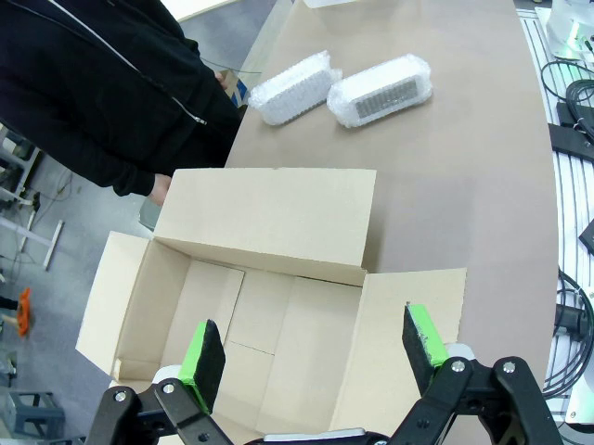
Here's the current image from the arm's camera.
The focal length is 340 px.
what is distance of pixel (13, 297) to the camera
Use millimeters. About 2766 millimetres.
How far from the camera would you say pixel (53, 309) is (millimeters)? About 2313 millimetres.
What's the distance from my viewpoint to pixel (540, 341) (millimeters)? About 333 millimetres.
